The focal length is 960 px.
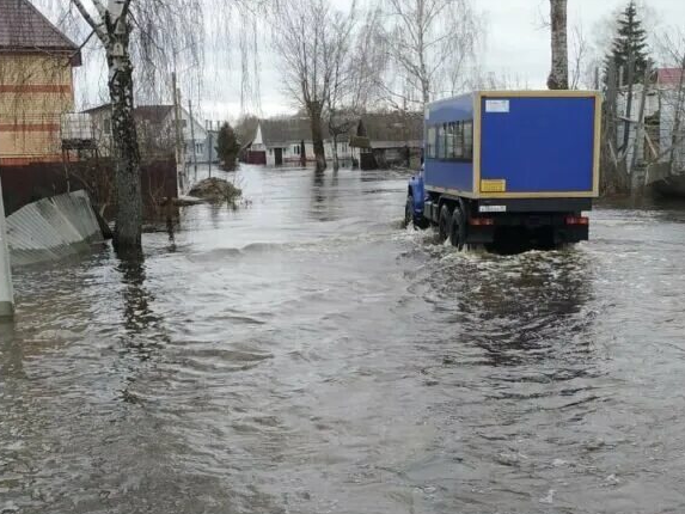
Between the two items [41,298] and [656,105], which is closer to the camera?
[41,298]

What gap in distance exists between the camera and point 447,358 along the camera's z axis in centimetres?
963

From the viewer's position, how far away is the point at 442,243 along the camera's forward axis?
66.4 ft

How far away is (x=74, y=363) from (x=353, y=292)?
5254mm

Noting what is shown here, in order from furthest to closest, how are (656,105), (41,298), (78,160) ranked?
(656,105), (78,160), (41,298)

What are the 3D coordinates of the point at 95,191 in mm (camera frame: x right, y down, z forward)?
(-6869, -1795, 27235)

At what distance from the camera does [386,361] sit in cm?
950

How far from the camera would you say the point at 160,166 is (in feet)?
115

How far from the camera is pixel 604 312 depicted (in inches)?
472

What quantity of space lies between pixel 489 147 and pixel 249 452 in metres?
11.4

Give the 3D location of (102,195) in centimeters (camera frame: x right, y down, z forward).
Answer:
(-677, -172, 2763)

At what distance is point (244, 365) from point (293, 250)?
1108 centimetres

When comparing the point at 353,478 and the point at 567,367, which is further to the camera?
the point at 567,367

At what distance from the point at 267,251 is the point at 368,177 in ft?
156

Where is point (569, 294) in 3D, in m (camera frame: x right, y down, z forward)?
(3.22, 0.54, 13.51)

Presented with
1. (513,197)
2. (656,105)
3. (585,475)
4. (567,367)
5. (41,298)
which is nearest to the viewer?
(585,475)

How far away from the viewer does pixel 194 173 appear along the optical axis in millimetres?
67118

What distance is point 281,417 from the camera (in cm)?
756

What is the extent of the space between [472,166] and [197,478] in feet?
39.3

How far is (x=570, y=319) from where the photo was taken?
38.0 feet

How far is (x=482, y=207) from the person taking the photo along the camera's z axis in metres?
17.3

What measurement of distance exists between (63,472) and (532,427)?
335 cm

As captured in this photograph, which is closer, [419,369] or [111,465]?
[111,465]
